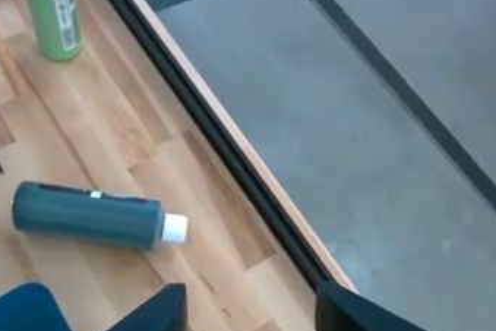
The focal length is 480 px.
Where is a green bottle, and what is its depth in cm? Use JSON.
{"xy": [59, 10], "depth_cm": 49.8}
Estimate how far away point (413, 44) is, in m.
1.894
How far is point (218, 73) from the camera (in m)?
1.685
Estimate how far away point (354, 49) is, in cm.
183.6
